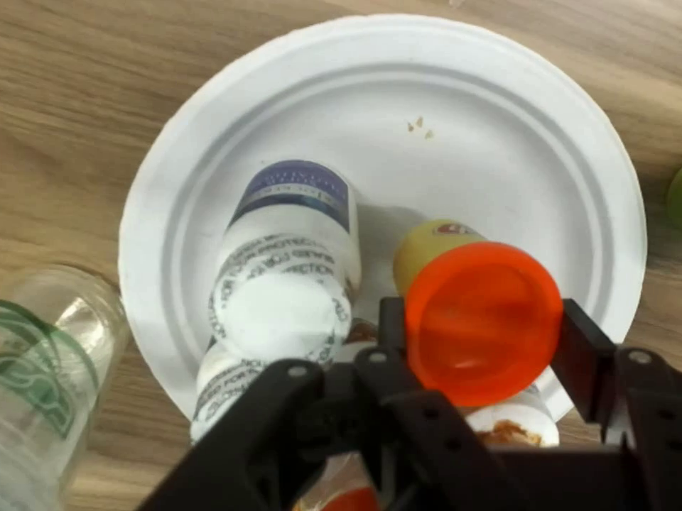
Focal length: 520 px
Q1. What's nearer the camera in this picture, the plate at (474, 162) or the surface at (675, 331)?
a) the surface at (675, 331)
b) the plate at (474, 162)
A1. b) the plate at (474, 162)

